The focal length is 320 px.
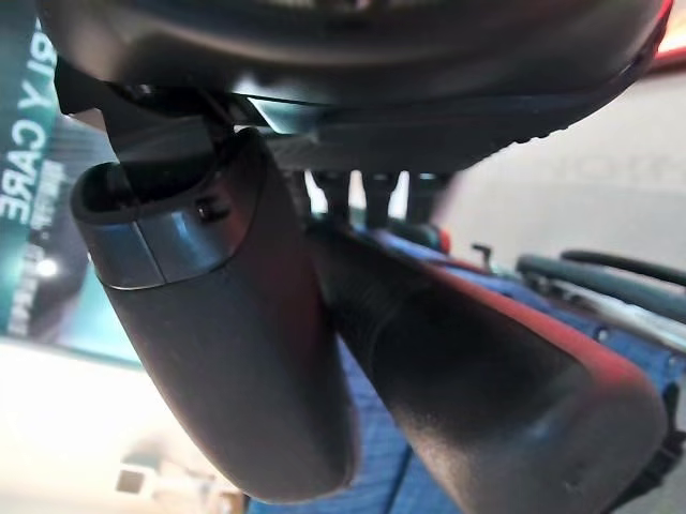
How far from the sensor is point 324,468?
0.08m

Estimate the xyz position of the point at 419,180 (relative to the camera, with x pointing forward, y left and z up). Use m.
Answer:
(0.128, -0.031, 0.035)

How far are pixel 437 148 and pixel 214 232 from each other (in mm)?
53

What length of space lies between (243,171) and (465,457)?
0.220 feet

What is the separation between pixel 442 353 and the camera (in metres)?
0.07

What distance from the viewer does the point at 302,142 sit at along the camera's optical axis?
0.07 m

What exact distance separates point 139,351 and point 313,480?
0.05 metres

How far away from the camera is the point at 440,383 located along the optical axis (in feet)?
0.21

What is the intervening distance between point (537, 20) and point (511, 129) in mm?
23

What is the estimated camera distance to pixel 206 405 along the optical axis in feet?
0.22

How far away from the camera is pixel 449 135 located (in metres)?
0.07

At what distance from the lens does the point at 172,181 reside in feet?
0.18

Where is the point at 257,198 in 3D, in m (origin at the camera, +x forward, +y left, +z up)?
(0.062, 0.016, 0.013)

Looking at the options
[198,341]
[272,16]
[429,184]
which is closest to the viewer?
[272,16]

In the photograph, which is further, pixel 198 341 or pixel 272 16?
pixel 198 341

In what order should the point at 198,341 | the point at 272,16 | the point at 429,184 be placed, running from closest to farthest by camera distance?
the point at 272,16
the point at 198,341
the point at 429,184

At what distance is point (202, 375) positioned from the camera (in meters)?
0.07

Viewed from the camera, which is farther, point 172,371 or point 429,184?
point 429,184

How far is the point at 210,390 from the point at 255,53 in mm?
61

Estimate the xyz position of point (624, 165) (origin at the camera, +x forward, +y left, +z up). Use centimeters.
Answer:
(73.4, -64.7, 23.5)

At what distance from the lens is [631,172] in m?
0.71

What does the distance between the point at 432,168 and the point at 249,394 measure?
73mm

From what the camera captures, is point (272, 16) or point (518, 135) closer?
point (272, 16)
